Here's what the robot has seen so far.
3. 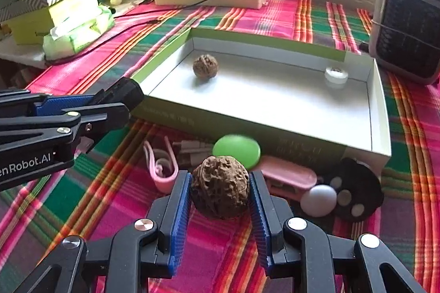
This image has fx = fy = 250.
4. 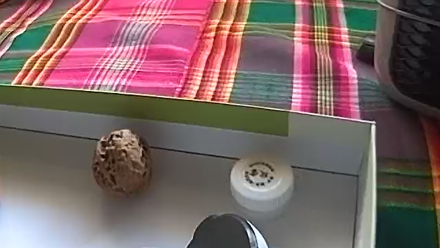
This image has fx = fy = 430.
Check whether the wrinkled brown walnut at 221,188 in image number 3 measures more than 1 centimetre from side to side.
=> Yes
